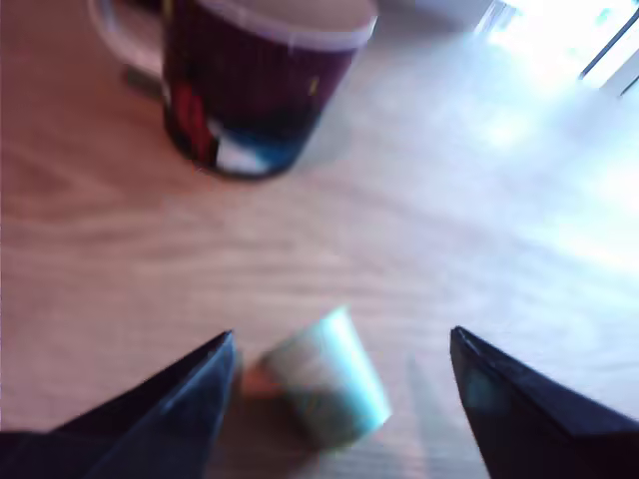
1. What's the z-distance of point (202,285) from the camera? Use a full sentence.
Relative to the camera, point (202,285) sits at a depth of 17.5 centimetres.
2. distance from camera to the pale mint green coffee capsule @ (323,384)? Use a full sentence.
The camera depth at the pale mint green coffee capsule @ (323,384) is 13.4 centimetres.
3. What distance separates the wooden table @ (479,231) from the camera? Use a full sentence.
The wooden table @ (479,231) has a depth from the camera of 25.9 centimetres.
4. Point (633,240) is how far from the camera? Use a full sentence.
From where the picture was taken, point (633,240) is about 31.5 centimetres away.
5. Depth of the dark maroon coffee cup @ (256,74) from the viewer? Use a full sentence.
The distance between the lens and the dark maroon coffee cup @ (256,74) is 16.5 centimetres.
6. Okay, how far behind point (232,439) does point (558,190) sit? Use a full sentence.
The additional distance from the camera to point (558,190), beyond point (232,439), is 17.5 centimetres.
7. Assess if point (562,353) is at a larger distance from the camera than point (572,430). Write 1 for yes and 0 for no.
1
